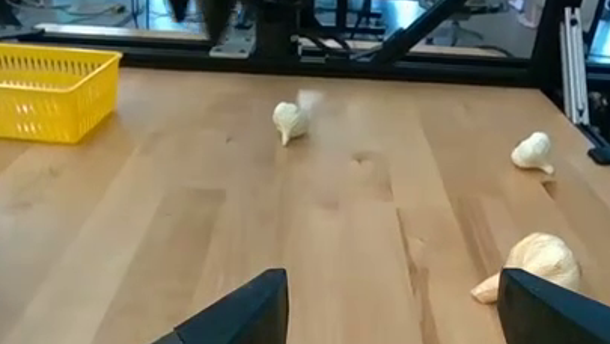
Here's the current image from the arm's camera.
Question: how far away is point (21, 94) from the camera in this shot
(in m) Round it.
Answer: 0.45 m.

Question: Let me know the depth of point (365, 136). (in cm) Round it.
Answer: 51 cm.

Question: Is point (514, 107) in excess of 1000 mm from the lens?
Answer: No.

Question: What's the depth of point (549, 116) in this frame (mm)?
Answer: 571 mm.

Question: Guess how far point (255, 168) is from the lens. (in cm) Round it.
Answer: 44 cm.

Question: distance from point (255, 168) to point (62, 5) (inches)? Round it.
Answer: 163 in.

